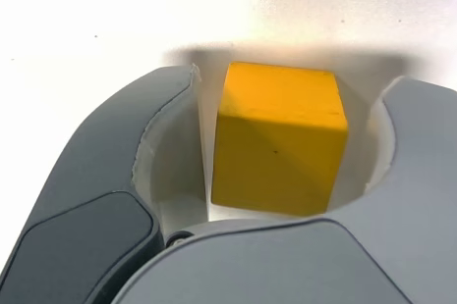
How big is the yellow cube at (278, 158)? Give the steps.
Actual span ≈ 5.3 cm
Edge pixels: (273, 210), (288, 68)
Span in pixels = √((288 - 273)² + (210 - 68)²) = 143 px
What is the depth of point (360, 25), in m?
0.14
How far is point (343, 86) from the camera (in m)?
0.15
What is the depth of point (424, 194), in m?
0.07
